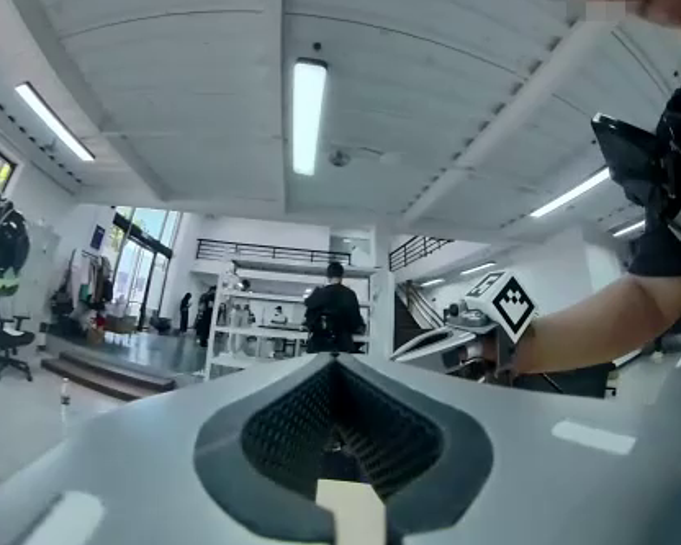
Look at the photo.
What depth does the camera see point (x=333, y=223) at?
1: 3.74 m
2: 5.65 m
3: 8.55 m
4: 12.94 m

1

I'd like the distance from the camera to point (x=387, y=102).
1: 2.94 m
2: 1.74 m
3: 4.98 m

2

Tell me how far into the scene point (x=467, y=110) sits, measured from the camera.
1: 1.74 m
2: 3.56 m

1

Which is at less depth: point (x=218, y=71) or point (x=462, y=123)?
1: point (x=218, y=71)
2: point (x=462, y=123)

1

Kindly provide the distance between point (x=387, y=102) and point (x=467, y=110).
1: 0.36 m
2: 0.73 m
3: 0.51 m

2

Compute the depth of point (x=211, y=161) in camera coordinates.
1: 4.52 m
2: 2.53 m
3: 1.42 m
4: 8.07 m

2

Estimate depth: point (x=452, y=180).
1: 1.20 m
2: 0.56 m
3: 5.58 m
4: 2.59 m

4

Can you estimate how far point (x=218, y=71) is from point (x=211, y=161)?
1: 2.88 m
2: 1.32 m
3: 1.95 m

2

